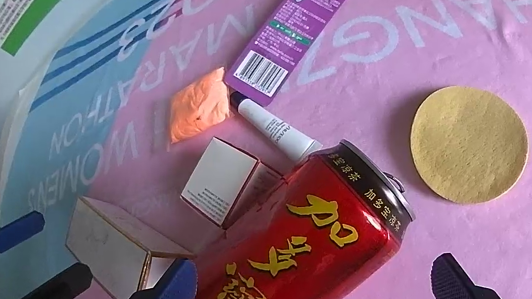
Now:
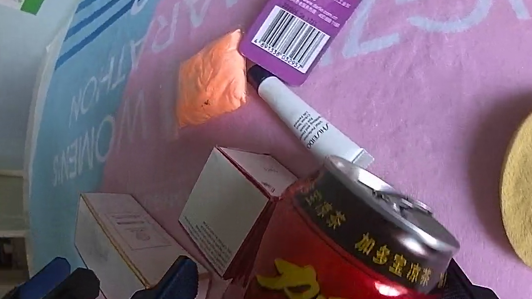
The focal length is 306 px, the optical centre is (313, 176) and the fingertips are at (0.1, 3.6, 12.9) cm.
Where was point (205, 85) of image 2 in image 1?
[197, 106]
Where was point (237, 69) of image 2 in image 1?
[223, 94]
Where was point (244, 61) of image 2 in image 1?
[228, 88]
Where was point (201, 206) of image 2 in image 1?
[202, 178]
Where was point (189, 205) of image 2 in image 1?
[191, 180]
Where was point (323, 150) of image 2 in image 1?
[287, 143]
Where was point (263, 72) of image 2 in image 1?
[241, 96]
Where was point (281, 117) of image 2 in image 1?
[255, 125]
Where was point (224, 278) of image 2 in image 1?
[222, 227]
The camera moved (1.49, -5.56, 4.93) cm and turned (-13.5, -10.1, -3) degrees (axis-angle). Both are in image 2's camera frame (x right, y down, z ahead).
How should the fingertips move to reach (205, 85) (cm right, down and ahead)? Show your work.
In image 1: (197, 106)
Lens distortion: noticeable, but triangulation still works here
Without the rotation = (197, 106) rotated by (13.5, 10.1, 3) degrees = (254, 25)
Parallax in y = 25 - 85 = -60 px
Pixels from centre = 25 - 176 = -151 px
Depth = (focal length · move down - pixels from centre · move ahead) / parallax = (306 · (-5.56) - (-151) · 4.93) / (-60) = (-1701.36 - (-744.43)) / (-60) = -956.93 / (-60) = 15.9 cm
Right of the camera ≈ -6.1 cm
Down from the camera ≈ -5.1 cm
From the fingertips = (right, down, depth) - fingertips = (-6.1, -5.1, 15.9) - (0.1, 3.6, 12.9) = (-6.2, -8.7, 3.0) cm
Between the fingers? no
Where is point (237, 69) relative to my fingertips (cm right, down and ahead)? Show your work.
In image 1: (223, 94)
Lens distortion: small
Without the rotation = (223, 94) rotated by (13.5, 10.1, 3) degrees = (280, 11)
Parallax in y = 11 - 69 = -58 px
Pixels from centre = 11 - 176 = -165 px
Depth = (focal length · move down - pixels from centre · move ahead) / parallax = (306 · (-5.56) - (-165) · 4.93) / (-58) = (-1701.36 - (-813.45)) / (-58) = -887.91 / (-58) = 15.3 cm
Right of the camera ≈ -4.1 cm
Down from the camera ≈ -5.7 cm
From the fingertips = (right, down, depth) - fingertips = (-4.1, -5.7, 15.3) - (0.1, 3.6, 12.9) = (-4.2, -9.3, 2.4) cm
Between the fingers? no
